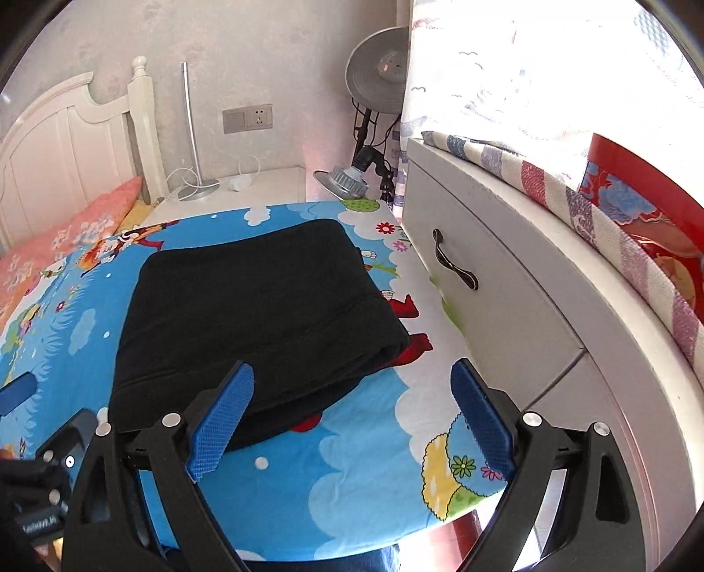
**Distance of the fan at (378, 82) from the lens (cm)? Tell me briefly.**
It's 54.7 cm away.

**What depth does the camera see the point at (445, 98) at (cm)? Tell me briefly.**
Estimated at 33.3 cm.

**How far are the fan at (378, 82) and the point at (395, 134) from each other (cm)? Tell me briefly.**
About 17.6 cm, straight-line.

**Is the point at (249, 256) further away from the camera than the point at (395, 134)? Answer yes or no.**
No.

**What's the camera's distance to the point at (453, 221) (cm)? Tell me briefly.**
I'd say 32.2 cm.

